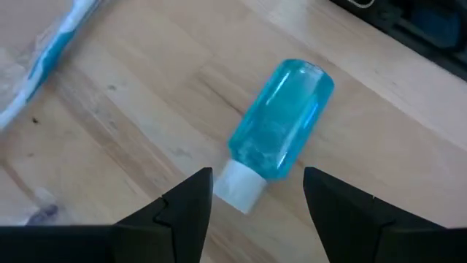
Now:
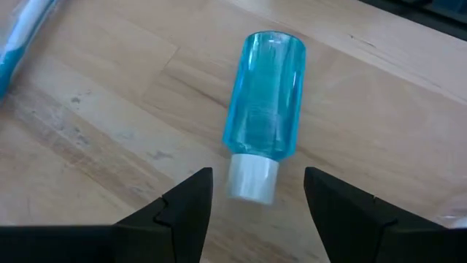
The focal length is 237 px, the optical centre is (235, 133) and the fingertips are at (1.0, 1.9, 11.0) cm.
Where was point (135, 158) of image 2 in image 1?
[157, 151]
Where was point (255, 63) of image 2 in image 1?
[281, 87]
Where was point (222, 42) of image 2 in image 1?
[253, 56]
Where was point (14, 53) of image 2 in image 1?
[66, 35]
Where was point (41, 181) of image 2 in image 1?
[74, 157]
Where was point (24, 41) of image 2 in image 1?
[76, 25]
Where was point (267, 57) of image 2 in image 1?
[294, 85]
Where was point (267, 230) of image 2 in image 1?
[262, 238]
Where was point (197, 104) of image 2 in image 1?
[219, 110]
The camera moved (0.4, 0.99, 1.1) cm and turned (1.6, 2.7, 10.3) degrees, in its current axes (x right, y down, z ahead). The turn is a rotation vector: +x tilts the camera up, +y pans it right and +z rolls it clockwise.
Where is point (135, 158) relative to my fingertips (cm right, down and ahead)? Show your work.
In image 1: (157, 151)
Lens distortion: small
With the camera's turn undone = (157, 151) rotated by (-1.6, -2.7, -10.3) degrees = (149, 173)
Disparity in y = 173 - 158 = 15 px
Pixels from centre = 173 - 133 = 40 px
Depth = (focal length × move down - pixels from centre × move ahead) / disparity = (237 × 0.99 - 40 × 1.1) / 15 = (234.63 - 44) / 15 = 190.63 / 15 = 12.7 cm
Right of the camera = (x - centre x) × depth / focal length = (135 - 235) × 12.7 / 237 = -5.4 cm
Down from the camera = (y - centre y) × depth / focal length = (158 - 133) × 12.7 / 237 = 1.3 cm
Offset = (right, down, depth) - fingertips = (-5.4, 1.3, 12.7) - (1.0, 1.9, 11.0) = (-6.4, -0.6, 1.7) cm
Between the fingers? no
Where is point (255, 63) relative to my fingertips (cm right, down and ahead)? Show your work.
In image 1: (281, 87)
Lens distortion: small
With the camera's turn undone = (281, 87) rotated by (-1.6, -2.7, -10.3) degrees = (261, 88)
Disparity in y = 88 - 63 = 25 px
Pixels from centre = 88 - 133 = -45 px
Depth = (focal length × move down - pixels from centre × move ahead) / disparity = (237 × 0.99 - (-45) × 1.1) / 25 = (234.63 - (-49.5)) / 25 = 284.13 / 25 = 11.4 cm
Right of the camera = (x - centre x) × depth / focal length = (255 - 235) × 11.4 / 237 = 1.0 cm
Down from the camera = (y - centre y) × depth / focal length = (63 - 133) × 11.4 / 237 = -3.4 cm
Offset = (right, down, depth) - fingertips = (1.0, -3.4, 11.4) - (1.0, 1.9, 11.0) = (0.0, -5.3, 0.4) cm
Between the fingers? no
